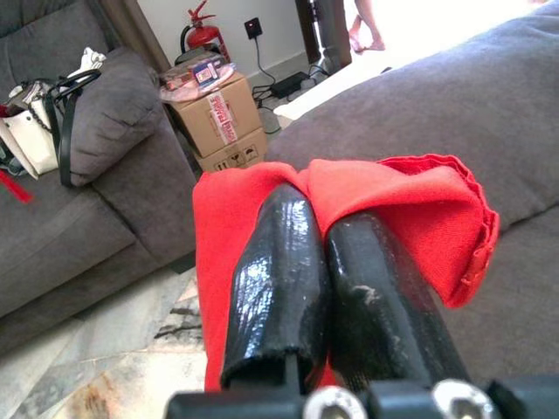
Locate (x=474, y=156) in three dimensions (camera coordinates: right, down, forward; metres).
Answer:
(0.210, -0.054, 0.375)

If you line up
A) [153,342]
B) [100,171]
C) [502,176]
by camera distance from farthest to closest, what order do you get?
1. [153,342]
2. [100,171]
3. [502,176]

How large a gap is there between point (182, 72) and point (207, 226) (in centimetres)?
109.3

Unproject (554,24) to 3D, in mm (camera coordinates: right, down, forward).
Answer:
(355, -237, 453)

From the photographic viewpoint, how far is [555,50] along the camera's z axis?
1.381ft

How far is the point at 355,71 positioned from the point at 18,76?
0.985 metres

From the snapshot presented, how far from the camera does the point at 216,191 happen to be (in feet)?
0.408

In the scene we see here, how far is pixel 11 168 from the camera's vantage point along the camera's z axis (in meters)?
0.920

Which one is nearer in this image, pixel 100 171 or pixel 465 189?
pixel 465 189

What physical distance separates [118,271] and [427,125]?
0.882 metres

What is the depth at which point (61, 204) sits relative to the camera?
823 mm

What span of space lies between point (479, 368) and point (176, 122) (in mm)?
980

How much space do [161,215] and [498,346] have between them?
79.5 centimetres

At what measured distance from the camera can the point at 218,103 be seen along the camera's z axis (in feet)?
3.324

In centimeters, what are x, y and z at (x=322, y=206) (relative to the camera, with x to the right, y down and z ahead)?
(0.9, 0.0, 7.2)

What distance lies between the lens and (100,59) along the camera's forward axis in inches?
41.38

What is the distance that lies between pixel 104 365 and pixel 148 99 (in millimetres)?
706

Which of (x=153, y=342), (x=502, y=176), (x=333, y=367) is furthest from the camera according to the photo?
(x=153, y=342)

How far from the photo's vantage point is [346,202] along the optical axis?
70 mm

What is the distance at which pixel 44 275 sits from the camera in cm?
85.7

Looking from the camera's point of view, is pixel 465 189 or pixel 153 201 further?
pixel 153 201

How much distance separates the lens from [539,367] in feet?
0.970

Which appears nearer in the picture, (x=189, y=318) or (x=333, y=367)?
(x=333, y=367)
